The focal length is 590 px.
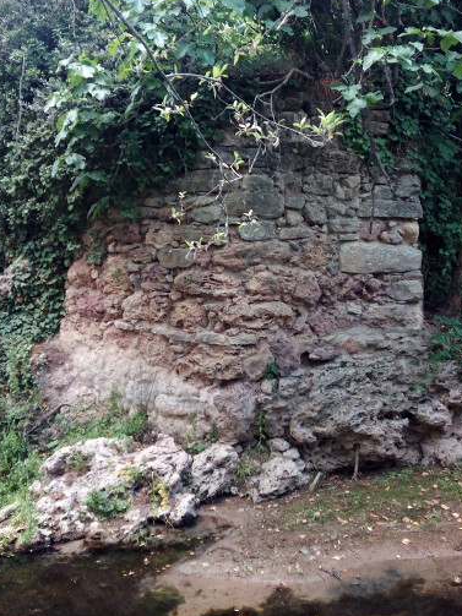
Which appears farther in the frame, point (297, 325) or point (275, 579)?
point (297, 325)

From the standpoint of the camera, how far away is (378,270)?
4706 mm

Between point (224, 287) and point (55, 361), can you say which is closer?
point (224, 287)

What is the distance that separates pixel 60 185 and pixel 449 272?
3.74 m

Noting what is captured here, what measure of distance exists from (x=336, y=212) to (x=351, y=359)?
3.83 ft

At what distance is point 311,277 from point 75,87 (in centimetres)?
225

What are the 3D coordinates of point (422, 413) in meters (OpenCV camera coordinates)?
(1.51, 0.83, 4.67)

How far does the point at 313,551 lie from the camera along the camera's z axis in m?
3.72

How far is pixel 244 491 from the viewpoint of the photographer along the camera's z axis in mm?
4345

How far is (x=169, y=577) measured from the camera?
3477mm

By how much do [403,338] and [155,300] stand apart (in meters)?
2.03

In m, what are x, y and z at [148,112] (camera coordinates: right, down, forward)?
(-0.64, -1.53, 4.57)

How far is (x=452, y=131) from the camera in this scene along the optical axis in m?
5.54

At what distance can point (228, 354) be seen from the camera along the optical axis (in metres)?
4.48

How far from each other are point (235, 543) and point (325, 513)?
680 mm

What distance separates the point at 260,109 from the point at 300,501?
2964 millimetres

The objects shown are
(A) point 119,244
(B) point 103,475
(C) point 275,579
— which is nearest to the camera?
(C) point 275,579

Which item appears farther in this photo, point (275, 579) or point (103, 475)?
point (103, 475)

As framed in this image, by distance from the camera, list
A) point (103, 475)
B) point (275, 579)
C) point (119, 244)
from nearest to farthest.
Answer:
point (275, 579)
point (103, 475)
point (119, 244)

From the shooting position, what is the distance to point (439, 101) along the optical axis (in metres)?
4.94

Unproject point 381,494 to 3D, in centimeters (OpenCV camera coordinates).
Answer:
(110, 136, 438)

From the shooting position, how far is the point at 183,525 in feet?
13.1

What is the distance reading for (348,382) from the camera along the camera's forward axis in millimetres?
4579
